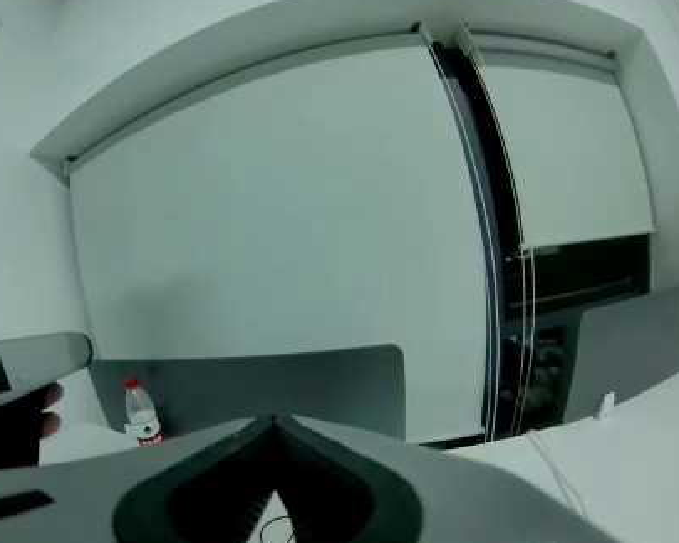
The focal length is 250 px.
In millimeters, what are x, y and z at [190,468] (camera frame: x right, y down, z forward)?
(-40, 58, 52)

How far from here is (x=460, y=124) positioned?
1.905ft

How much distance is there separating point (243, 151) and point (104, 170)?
0.530 m

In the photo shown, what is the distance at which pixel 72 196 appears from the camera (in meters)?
0.598

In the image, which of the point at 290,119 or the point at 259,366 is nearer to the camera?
the point at 259,366

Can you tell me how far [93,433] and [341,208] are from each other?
975 millimetres

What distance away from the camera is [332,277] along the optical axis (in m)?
0.600

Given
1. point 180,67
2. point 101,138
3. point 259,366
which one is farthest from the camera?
point 101,138

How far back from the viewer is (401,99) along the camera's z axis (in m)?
0.579

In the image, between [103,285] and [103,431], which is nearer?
[103,431]

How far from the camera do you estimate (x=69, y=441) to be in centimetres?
37.0

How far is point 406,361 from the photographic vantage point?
0.605 metres

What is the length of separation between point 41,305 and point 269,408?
841 millimetres

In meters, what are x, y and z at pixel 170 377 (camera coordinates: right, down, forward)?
(-0.356, 0.230, 0.431)

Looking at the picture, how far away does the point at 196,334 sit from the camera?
2.006 feet

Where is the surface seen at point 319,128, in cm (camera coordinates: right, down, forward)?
(-3.6, -35.0, 58.5)

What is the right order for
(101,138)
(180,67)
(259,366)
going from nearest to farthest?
1. (259,366)
2. (180,67)
3. (101,138)

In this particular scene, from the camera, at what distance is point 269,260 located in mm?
600

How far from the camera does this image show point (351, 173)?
1.932ft

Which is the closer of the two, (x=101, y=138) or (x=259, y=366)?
(x=259, y=366)

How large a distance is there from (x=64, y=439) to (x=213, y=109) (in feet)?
3.604

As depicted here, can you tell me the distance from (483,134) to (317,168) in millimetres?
474

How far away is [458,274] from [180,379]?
0.669 m
